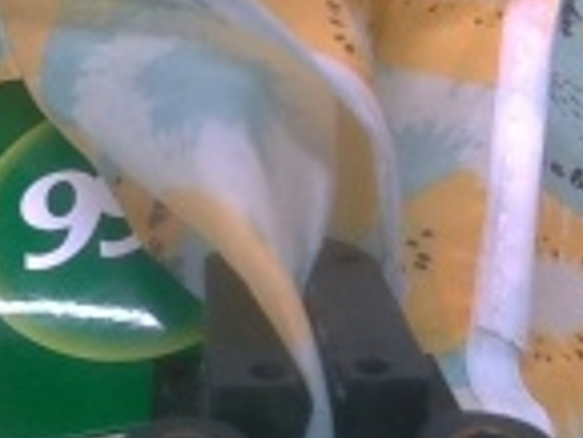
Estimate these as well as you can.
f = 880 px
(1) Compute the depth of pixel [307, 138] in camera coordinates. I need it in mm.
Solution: Estimated at 102mm.
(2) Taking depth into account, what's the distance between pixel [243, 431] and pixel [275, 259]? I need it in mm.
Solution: Straight line: 20mm.
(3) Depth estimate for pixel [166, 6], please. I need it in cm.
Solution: 10.2cm.
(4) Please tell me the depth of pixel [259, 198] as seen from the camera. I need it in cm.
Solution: It's 9.4cm away.
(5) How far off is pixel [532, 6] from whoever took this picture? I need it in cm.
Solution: Pixel [532, 6] sits about 13.6cm away.
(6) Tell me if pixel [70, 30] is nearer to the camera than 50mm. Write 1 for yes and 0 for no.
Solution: 0
